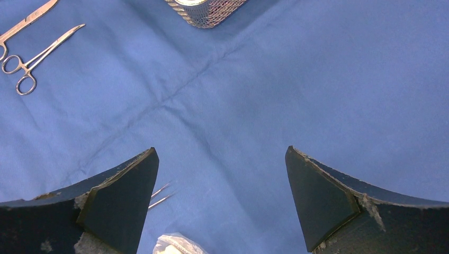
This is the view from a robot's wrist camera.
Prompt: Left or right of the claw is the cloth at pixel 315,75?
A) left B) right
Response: B) right

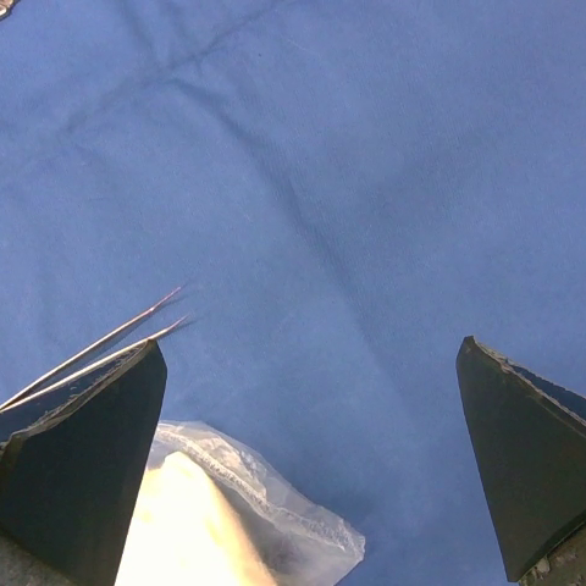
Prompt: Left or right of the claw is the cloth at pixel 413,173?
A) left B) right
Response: B) right

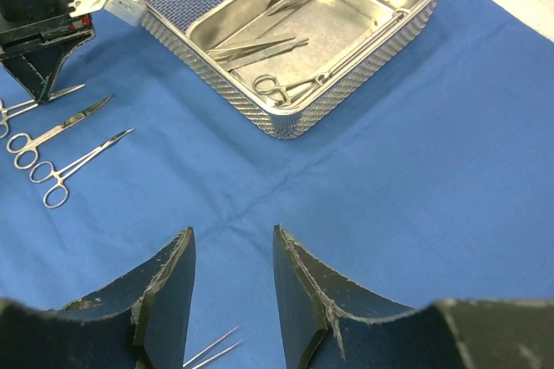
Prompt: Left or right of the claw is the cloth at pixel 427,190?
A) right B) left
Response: A) right

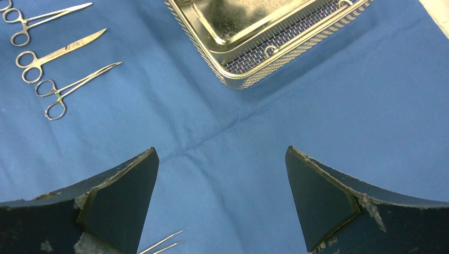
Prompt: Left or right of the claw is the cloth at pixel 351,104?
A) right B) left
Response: A) right

